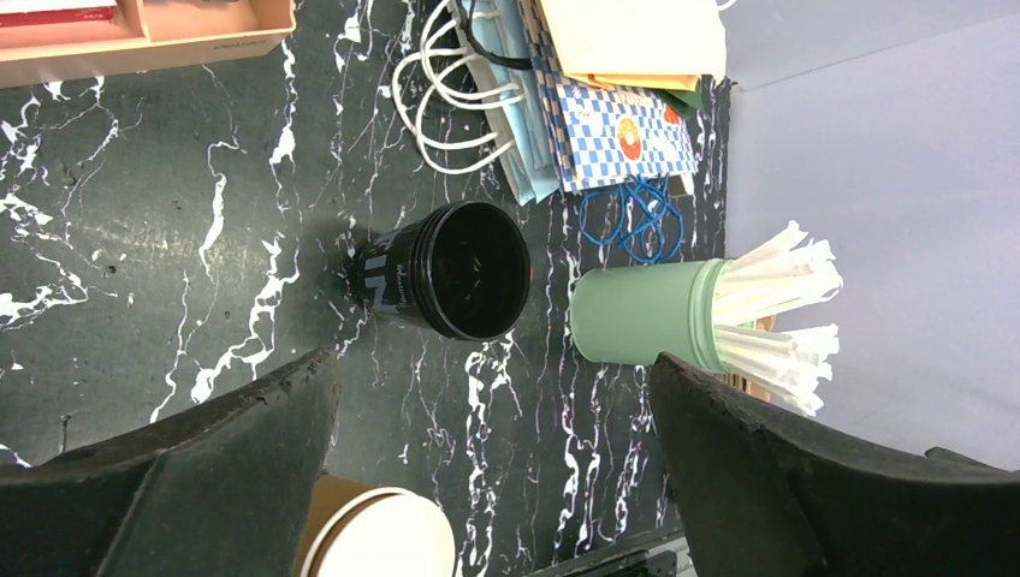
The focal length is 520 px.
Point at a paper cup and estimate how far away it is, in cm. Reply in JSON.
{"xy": [377, 529], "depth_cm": 27.4}
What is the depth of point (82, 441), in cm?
27.0
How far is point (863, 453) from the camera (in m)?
0.073
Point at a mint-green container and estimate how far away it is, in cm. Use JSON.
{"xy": [639, 305], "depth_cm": 50.3}
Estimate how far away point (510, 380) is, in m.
0.497
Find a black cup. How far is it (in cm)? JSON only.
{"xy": [455, 273], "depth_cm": 38.9}
